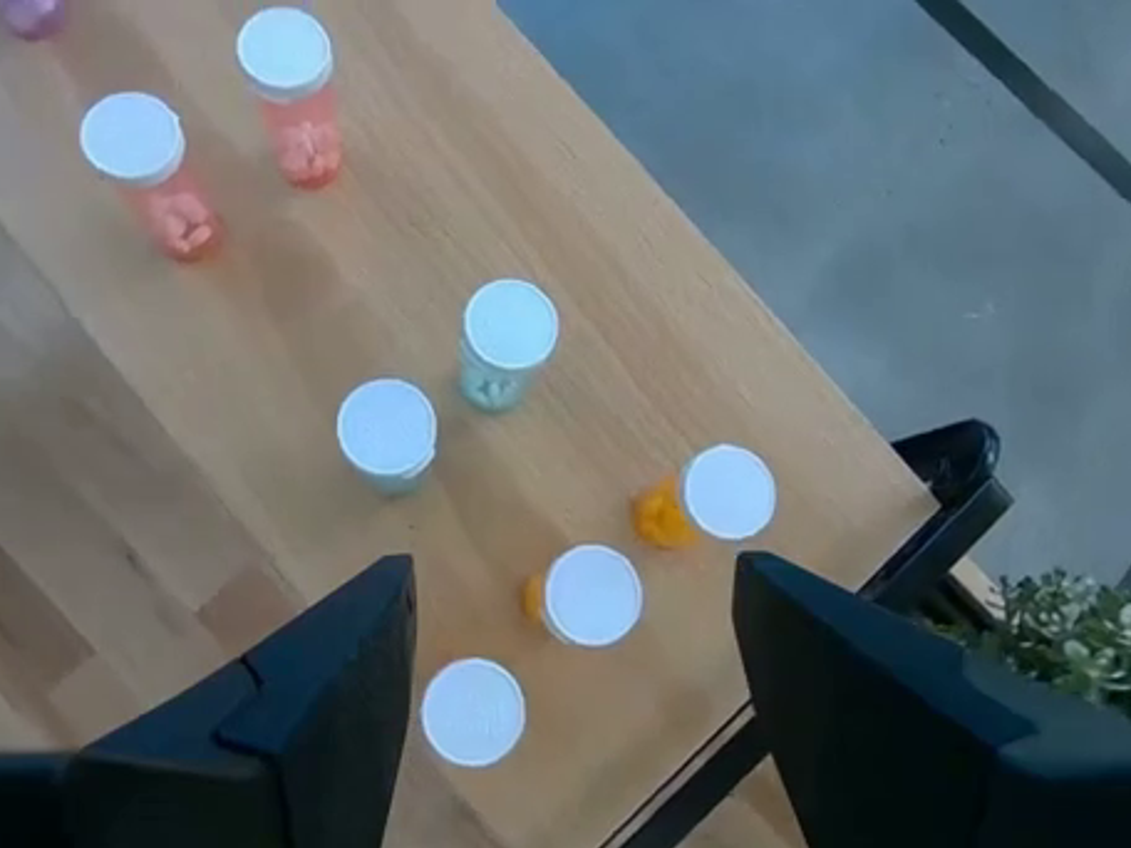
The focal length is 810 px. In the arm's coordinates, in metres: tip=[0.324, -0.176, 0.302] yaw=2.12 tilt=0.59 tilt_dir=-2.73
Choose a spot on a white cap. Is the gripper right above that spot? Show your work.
White cap: at (472, 710)
Spot straight below the gripper: (499, 613)
Gap right in the picture ≈ -0.012 m
Gap up in the picture ≈ -0.025 m
Picture right, in the arm's axes = (cos(yaw), sin(yaw)) = (cos(2.12), sin(2.12)) = (-0.522, 0.853)
Picture up, in the arm's axes = (-sin(yaw), cos(yaw)) = (-0.853, -0.522)
Move = gap right × picture right + gap up × picture up = -0.012 × (-0.522, 0.853) + (-0.025) × (-0.853, -0.522) = (0.028, 0.003) m
New position = tip + move = (0.324, -0.176) + (0.028, 0.003) = (0.352, -0.173) m
Distance to move = √(0.028² + 0.003²) = 0.028 m
Lined up (within 0.02 m)? 0.028 ≥ 0.02, so no
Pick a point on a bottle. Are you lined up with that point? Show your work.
Bottle: at (135, 145)
Spot straight below the gripper: (499, 613)
Gap right in the picture ≈ -0.106 m
Gap up in the picture ≈ 0.124 m
Picture right, in the arm's axes = (cos(yaw), sin(yaw)) = (cos(2.12), sin(2.12)) = (-0.522, 0.853)
Picture up, in the arm's axes = (-sin(yaw), cos(yaw)) = (-0.853, -0.522)
Move = gap right × picture right + gap up × picture up = -0.106 × (-0.522, 0.853) + 0.124 × (-0.853, -0.522) = (-0.050, -0.155) m
New position = tip + move = (0.324, -0.176) + (-0.050, -0.155) = (0.274, -0.331) m
Distance to move = √((-0.050)² + (-0.155)²) = 0.163 m
Lined up (within 0.02 m)? 0.163 ≥ 0.02, so no
